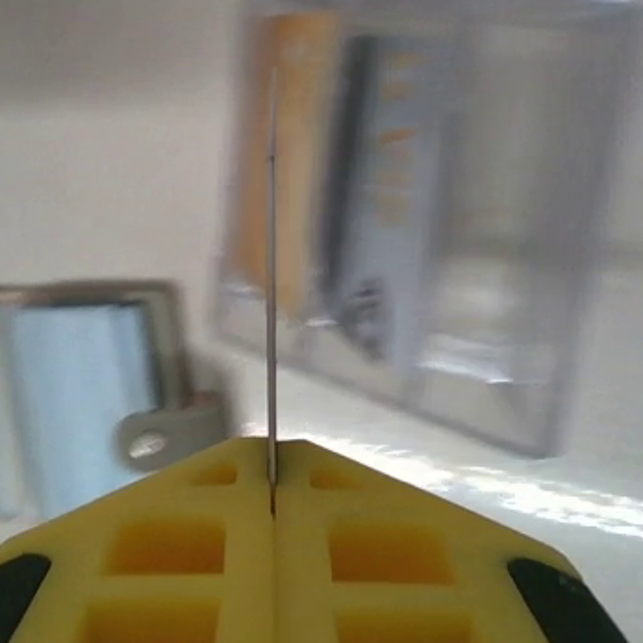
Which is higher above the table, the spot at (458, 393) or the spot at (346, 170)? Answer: spot at (346, 170)
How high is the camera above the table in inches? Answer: 9.0
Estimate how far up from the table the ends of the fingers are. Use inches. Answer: 5.8
